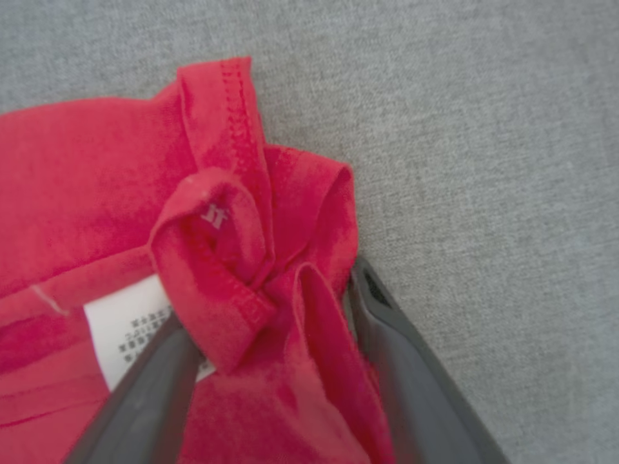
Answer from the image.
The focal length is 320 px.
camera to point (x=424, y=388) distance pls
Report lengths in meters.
0.063 m
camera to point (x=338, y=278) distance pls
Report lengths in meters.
0.091 m
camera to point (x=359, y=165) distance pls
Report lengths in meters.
0.098 m
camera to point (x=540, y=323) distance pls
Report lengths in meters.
0.095 m
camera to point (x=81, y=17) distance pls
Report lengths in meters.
0.104 m
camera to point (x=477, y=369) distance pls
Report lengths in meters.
0.094 m
